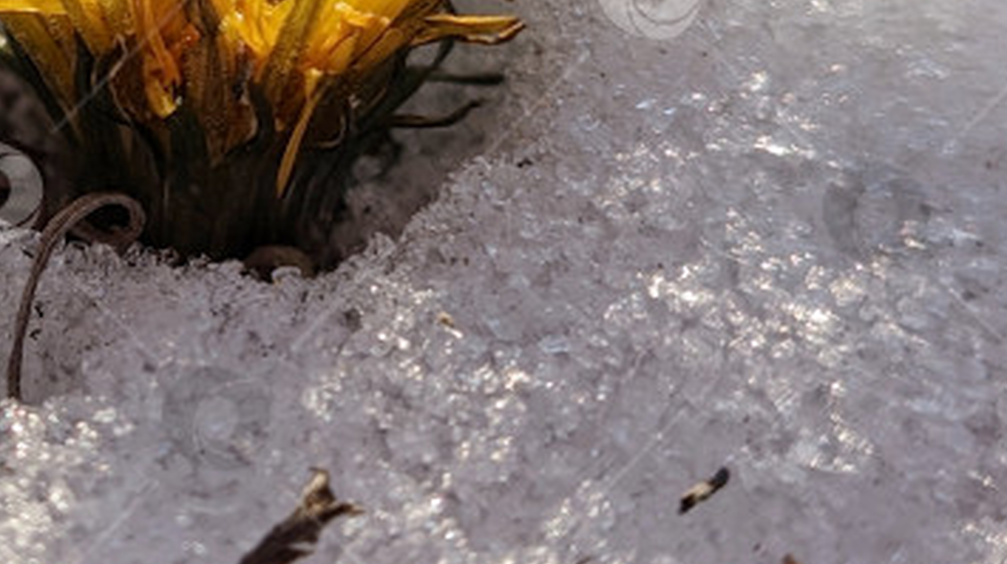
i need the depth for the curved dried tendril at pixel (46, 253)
approximately 12.8cm
